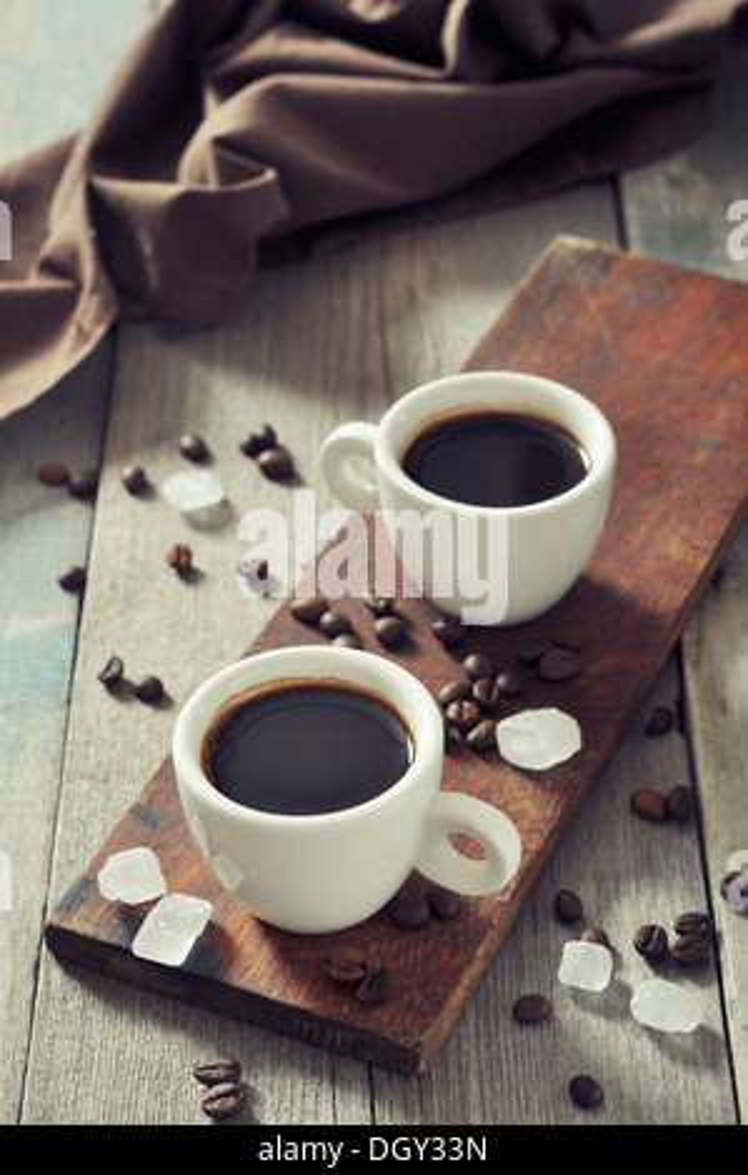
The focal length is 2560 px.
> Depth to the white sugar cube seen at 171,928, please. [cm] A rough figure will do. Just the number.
62
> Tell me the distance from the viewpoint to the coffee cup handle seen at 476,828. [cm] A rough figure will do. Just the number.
61
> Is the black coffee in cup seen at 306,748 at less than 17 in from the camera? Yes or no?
no
